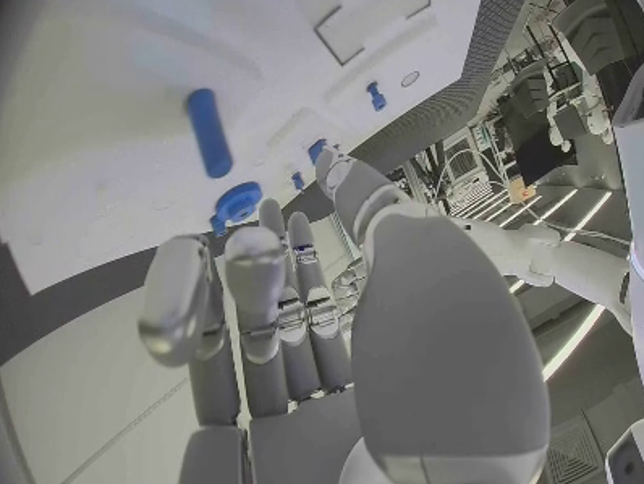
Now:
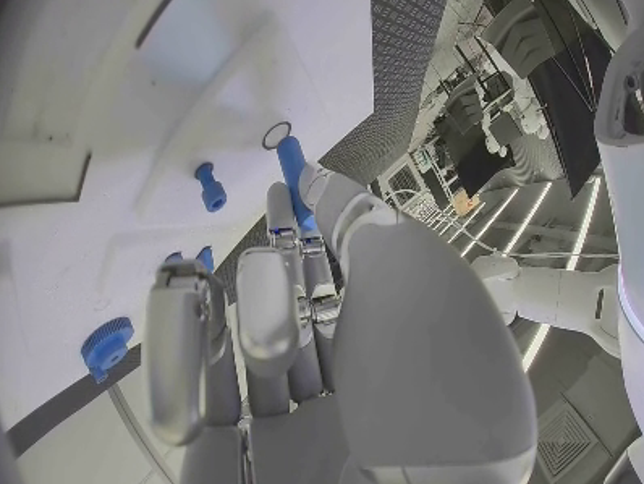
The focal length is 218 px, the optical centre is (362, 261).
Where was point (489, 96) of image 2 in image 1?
[557, 85]
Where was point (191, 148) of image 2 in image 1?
[370, 67]
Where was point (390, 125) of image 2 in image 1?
[465, 93]
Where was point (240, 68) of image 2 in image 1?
[410, 34]
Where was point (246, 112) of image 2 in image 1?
[401, 57]
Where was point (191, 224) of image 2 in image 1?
[339, 119]
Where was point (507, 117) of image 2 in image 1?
[573, 111]
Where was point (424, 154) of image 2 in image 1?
[484, 132]
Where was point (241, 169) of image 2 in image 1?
[381, 92]
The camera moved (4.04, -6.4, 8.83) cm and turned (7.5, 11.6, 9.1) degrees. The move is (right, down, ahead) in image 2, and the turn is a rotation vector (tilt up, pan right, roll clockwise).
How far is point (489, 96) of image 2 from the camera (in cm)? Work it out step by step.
In image 1: (557, 85)
Lens distortion: too large to triangulate
Depth by eye ≈ 200.5 cm
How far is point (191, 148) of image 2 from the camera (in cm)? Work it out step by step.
In image 1: (370, 67)
Lens distortion: too large to triangulate
Depth by eye ≈ 8.5 cm
